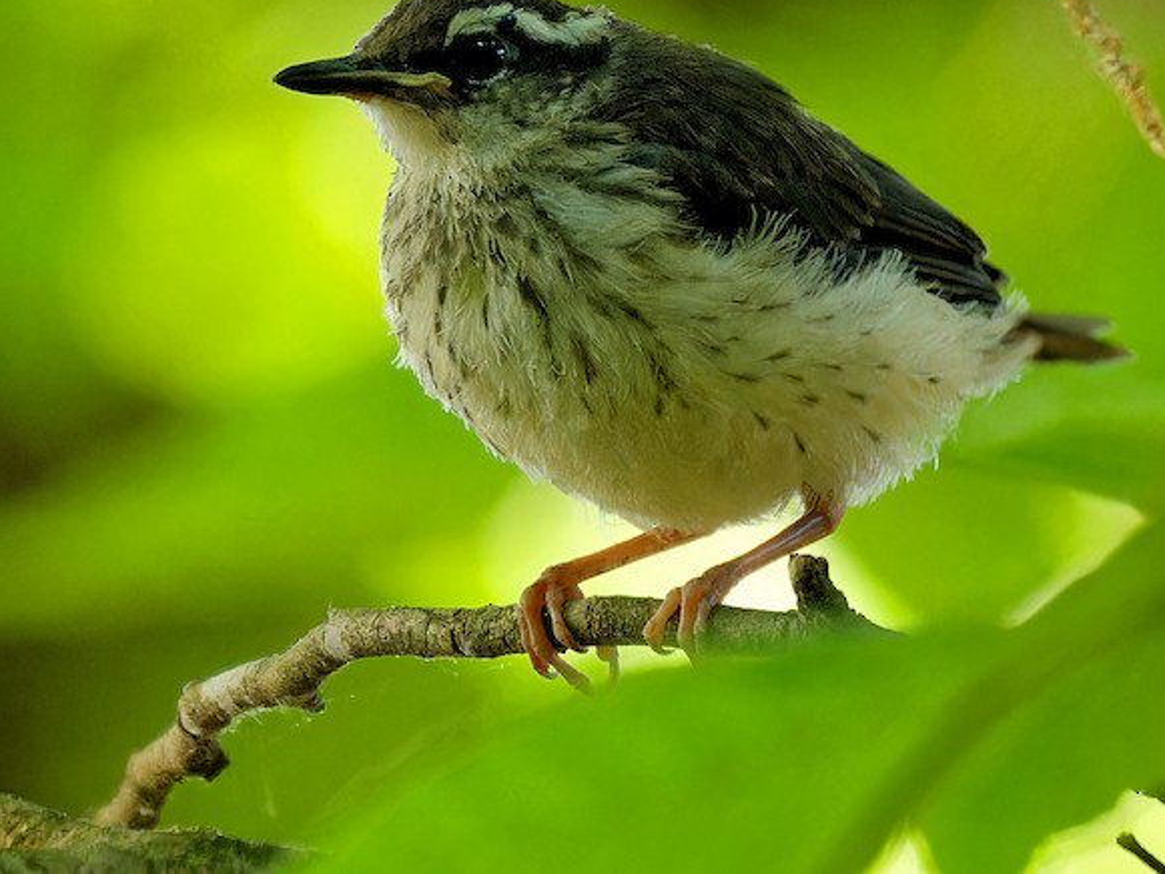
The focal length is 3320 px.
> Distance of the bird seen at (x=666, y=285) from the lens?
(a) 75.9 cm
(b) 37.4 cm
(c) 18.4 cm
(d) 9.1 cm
b
